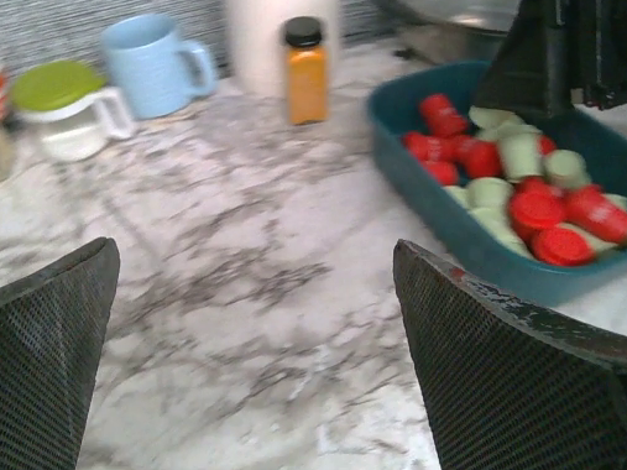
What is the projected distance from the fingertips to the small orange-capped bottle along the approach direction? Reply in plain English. Approx. 31.8 cm.
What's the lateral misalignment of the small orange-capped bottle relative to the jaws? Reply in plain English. 5.2 cm to the right to line up with the small orange-capped bottle.
